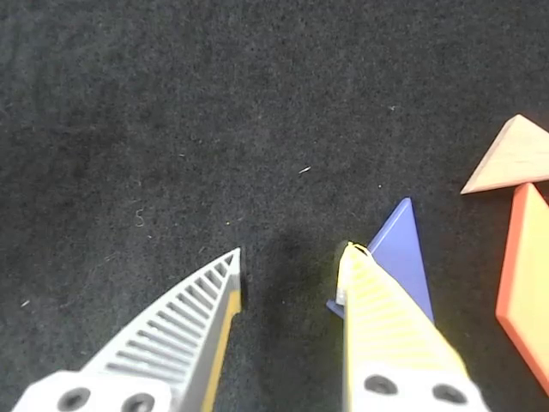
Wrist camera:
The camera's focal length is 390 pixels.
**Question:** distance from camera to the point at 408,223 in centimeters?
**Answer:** 14.1 centimeters

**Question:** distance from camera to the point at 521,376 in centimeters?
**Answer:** 13.5 centimeters

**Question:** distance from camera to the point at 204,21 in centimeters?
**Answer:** 15.9 centimeters

